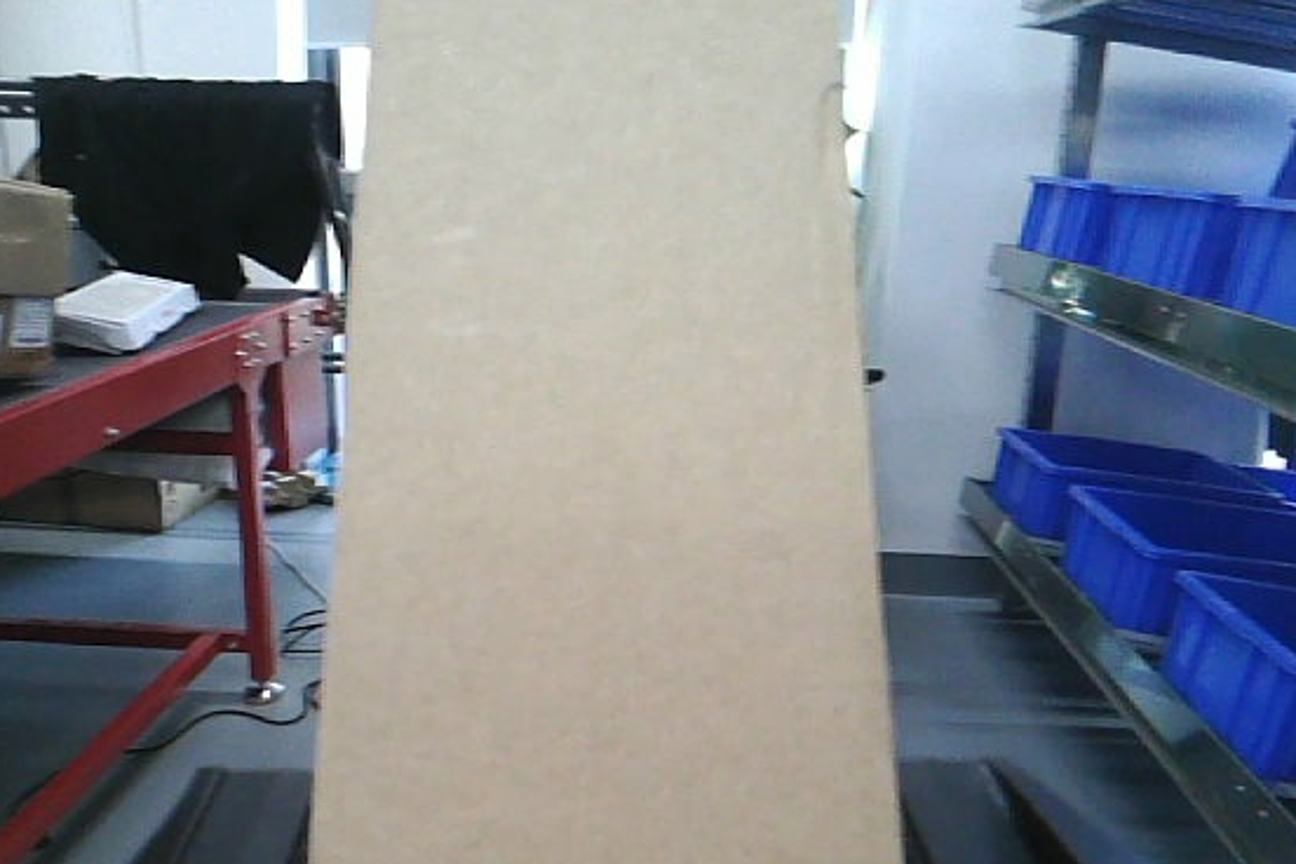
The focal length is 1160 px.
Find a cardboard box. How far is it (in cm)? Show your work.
Pixel: (604, 585)
Edges: (336, 561), (876, 561)
Size in pixels = 876 - 336 = 540 px
Real size ≈ 4.2 cm
Distance from the camera = focal length · real size / size in pixels = 1160 · 4.2 / 540 = 9.0 cm
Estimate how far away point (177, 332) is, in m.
2.117
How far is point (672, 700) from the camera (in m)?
0.089
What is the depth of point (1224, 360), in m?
1.471
